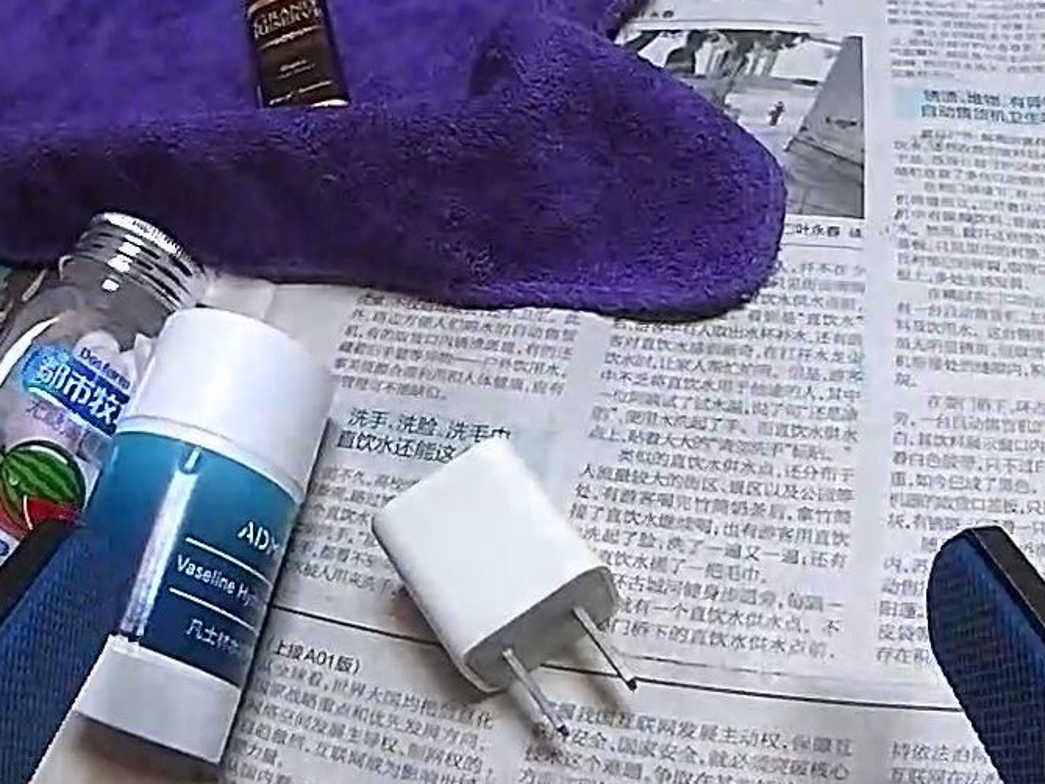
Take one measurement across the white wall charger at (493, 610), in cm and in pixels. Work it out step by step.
Real size ≈ 2.6 cm
Endpoints: (444, 649), (583, 542)
Apparent size = √((583 − 444)² + (649 − 542)²) = 175 px
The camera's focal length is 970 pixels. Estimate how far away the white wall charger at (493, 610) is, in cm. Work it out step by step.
Distance from the camera = focal length × real size / apparent size = 970 × 2.6 / 175 = 14.4 cm
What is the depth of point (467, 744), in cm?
14.4
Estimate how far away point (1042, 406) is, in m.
0.157
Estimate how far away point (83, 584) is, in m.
0.102
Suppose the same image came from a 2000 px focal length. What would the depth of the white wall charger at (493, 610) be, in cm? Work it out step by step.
Distance from the camera = focal length × real size / apparent size = 2000 × 2.6 / 175 = 29.7 cm
